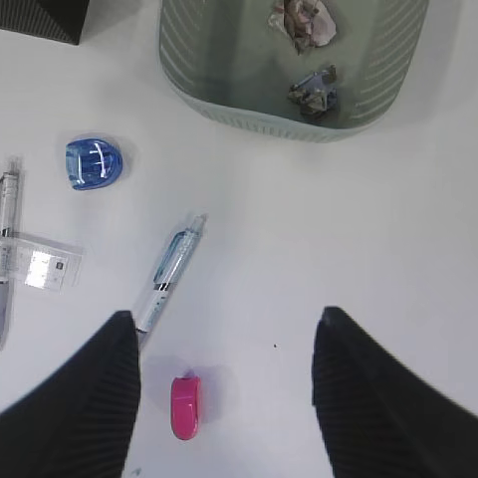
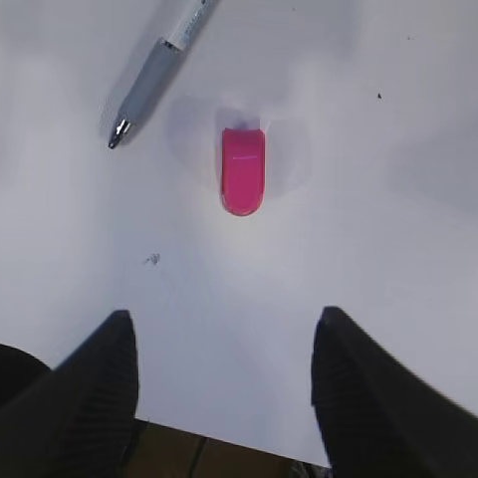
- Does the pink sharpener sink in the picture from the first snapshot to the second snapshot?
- no
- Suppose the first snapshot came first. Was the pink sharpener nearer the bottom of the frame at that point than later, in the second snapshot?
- yes
